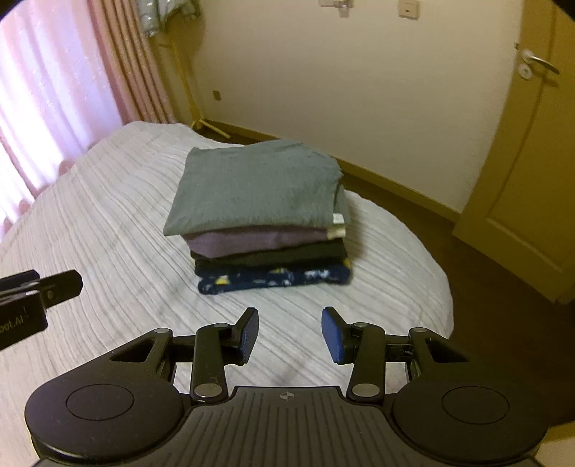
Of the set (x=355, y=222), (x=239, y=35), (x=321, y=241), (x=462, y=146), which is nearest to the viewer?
(x=321, y=241)

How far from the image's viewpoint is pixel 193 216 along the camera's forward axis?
43.4cm

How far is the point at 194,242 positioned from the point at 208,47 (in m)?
1.860

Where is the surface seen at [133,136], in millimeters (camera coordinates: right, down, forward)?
(-729, -524, 1025)

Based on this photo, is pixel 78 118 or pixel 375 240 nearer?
pixel 375 240

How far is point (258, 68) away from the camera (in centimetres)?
144.3

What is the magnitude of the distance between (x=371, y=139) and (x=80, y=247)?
145.2cm

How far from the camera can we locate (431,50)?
78.7cm

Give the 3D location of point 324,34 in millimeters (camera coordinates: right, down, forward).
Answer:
(182, -1082, 1029)

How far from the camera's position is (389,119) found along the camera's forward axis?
3.938 feet

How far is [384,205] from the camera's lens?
1.450m

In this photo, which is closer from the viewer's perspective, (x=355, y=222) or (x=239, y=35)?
(x=355, y=222)

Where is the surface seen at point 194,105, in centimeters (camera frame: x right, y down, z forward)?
(-77.3, -116.7, 187.4)

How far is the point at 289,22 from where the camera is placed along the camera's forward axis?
1073 mm

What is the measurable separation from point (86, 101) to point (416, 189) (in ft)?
7.134

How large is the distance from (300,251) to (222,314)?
0.188 metres

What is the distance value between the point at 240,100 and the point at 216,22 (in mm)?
651

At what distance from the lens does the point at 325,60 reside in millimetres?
1155

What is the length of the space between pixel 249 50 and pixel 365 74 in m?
0.799

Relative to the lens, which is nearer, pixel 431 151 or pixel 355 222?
pixel 355 222

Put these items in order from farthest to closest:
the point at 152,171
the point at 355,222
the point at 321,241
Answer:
the point at 152,171 → the point at 355,222 → the point at 321,241

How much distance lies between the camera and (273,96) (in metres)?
1.553

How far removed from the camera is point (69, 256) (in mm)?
628
